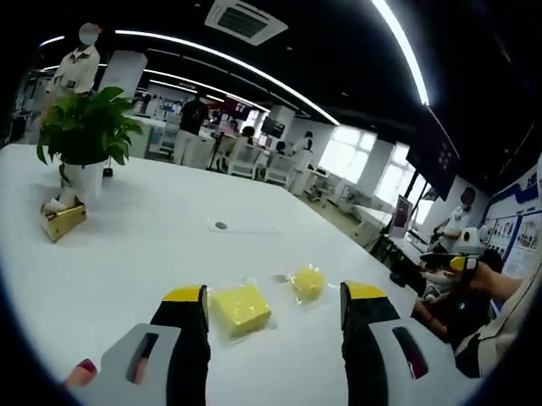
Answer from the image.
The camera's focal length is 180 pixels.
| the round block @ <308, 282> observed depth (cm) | 40.0 |
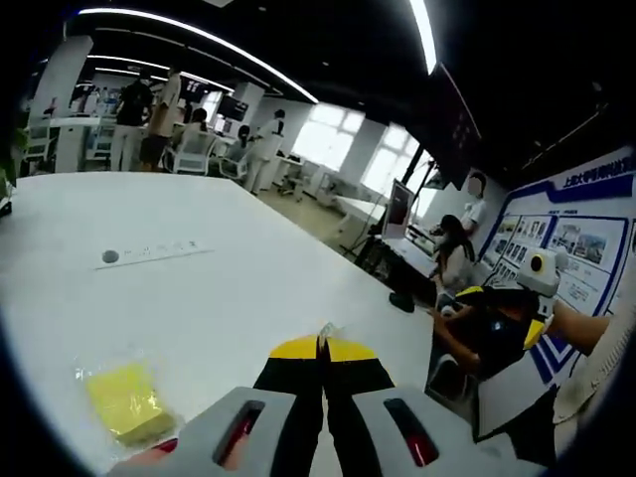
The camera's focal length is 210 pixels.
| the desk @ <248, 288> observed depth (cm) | 41.1 |
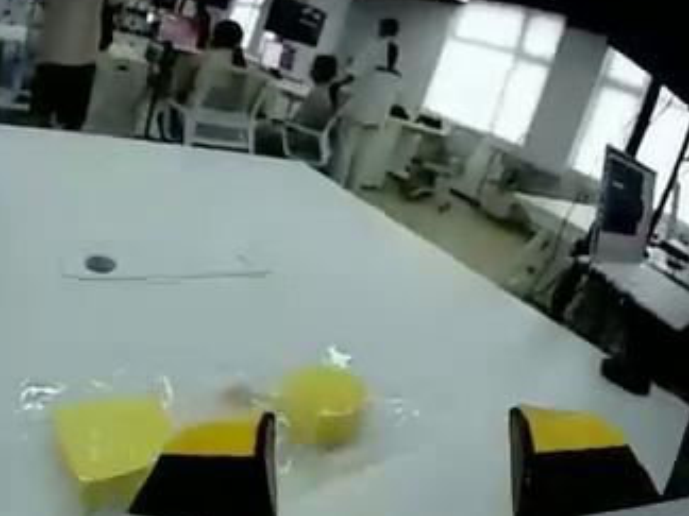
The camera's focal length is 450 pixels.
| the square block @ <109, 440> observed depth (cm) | 25.7 |
